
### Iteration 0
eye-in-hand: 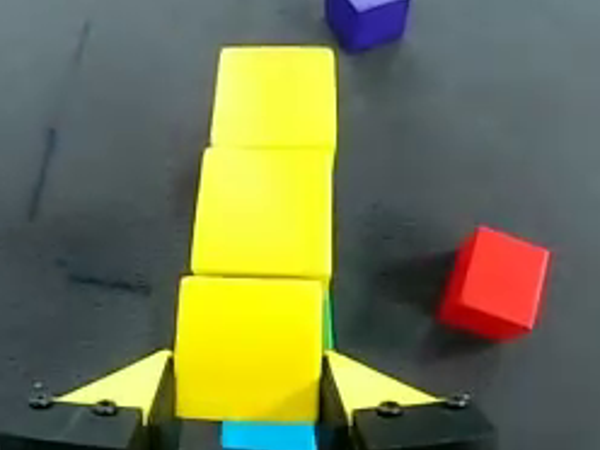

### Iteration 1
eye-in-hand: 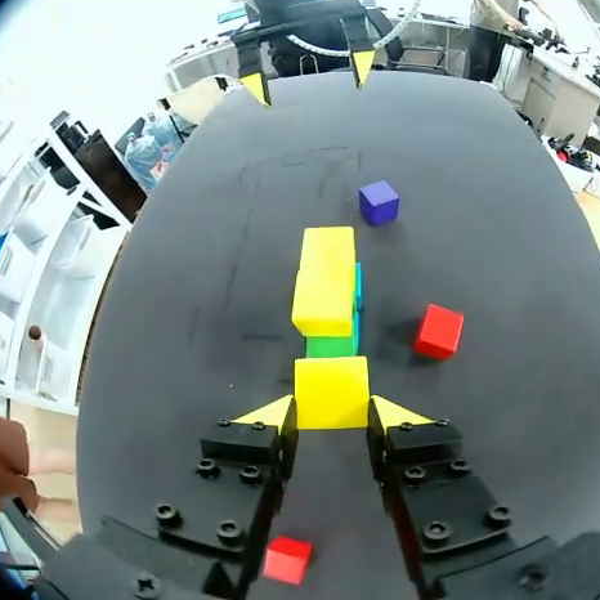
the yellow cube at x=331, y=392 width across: 2.9 centimetres

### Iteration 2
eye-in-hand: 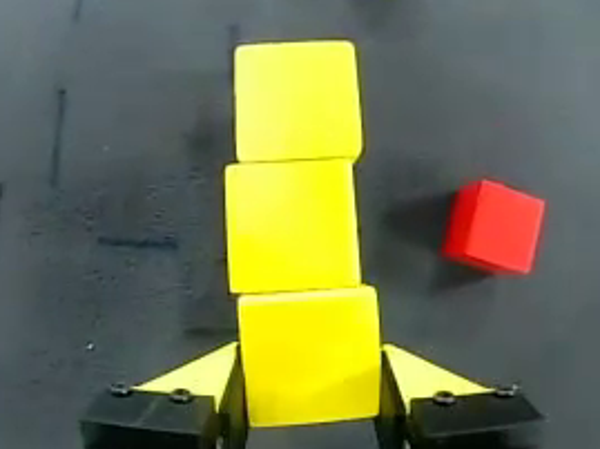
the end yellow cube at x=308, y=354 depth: 9.9 centimetres
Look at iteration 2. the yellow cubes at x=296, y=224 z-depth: 10.4 centimetres
